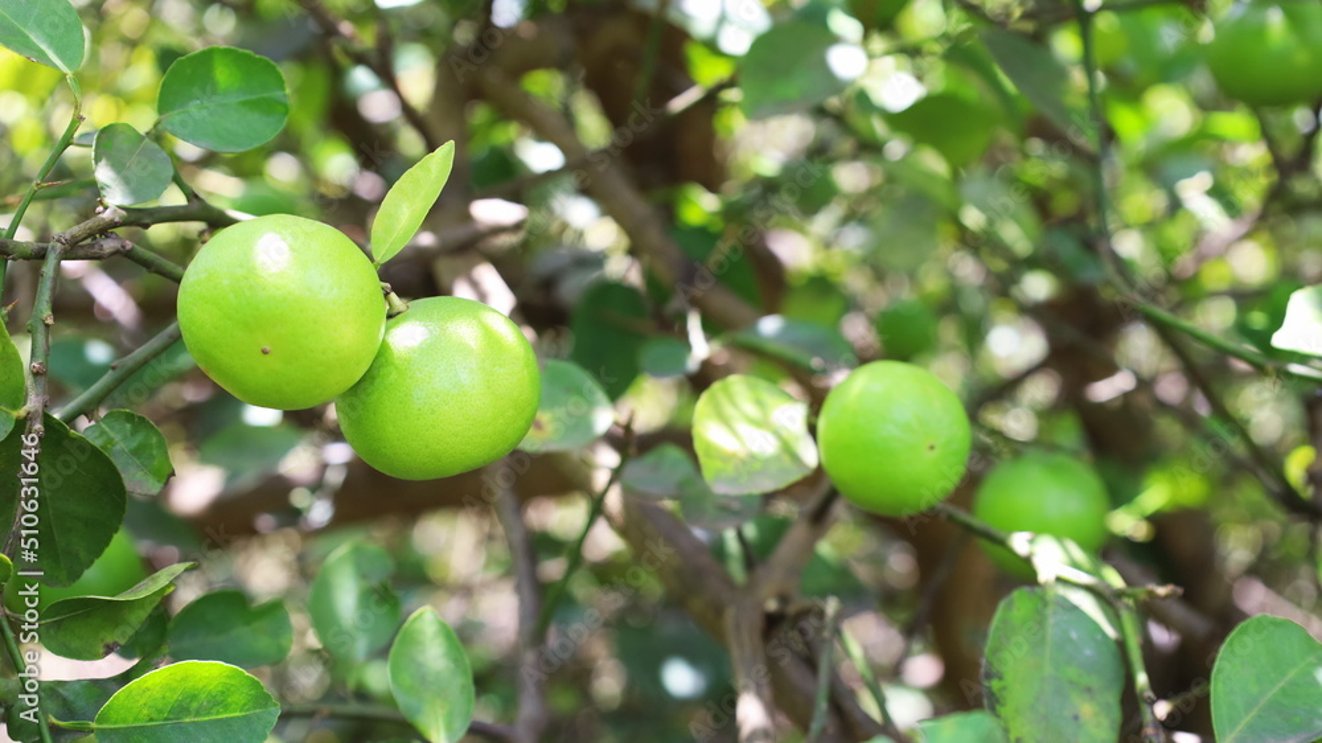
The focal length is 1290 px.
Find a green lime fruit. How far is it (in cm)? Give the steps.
Position in the image: (282, 312)
Edges: (179, 288), (380, 333)
Size in pixels = sqrt((380 - 179)^2 + (333 - 288)^2) = 206 px
Physical size: about 4.6 cm
Distance from the camera = focal length * physical size / size in pixels = 1290 * 4.6 / 206 = 28.8 cm
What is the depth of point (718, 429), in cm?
37.7
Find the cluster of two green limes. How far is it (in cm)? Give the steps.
Position in the image: (353, 352)
Edges: (187, 270), (528, 429)
Size in pixels = sqrt((528 - 187)^2 + (429 - 270)^2) = 376 px
Physical size: about 8.8 cm
Distance from the camera = focal length * physical size / size in pixels = 1290 * 8.8 / 376 = 30.2 cm
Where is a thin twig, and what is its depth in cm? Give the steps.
Position in the image: (119, 374)
Edges: (61, 419), (177, 328)
Size in pixels = sqrt((177 - 61)^2 + (419 - 328)^2) = 147 px
Physical size: about 3.4 cm
Distance from the camera = focal length * physical size / size in pixels = 1290 * 3.4 / 147 = 29.8 cm
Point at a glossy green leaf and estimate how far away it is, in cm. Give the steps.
Position in the image: (105, 618)
Edges: (46, 645), (196, 566)
Size in pixels = sqrt((196 - 46)^2 + (645 - 566)^2) = 170 px
Physical size: about 4.2 cm
Distance from the camera = focal length * physical size / size in pixels = 1290 * 4.2 / 170 = 31.9 cm
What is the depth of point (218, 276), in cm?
28.8
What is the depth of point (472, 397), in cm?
31.5
